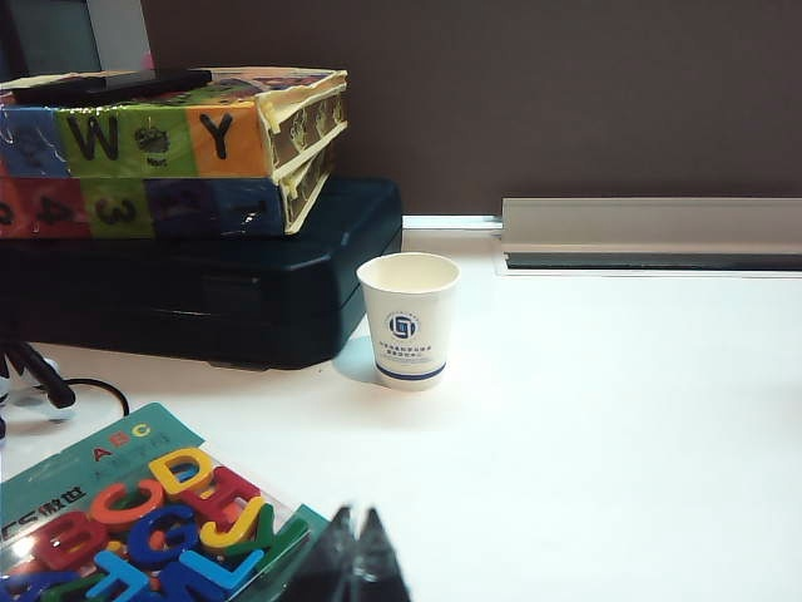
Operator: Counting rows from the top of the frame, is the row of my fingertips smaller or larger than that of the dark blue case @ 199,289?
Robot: larger
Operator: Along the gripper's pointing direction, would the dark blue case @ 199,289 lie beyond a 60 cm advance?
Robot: no
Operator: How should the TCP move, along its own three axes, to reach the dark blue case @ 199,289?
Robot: 15.4 cm left / 12.1 cm down / 31.6 cm forward
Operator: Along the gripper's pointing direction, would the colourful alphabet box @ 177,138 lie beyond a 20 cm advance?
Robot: yes
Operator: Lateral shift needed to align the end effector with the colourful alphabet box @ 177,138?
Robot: 16.3 cm left
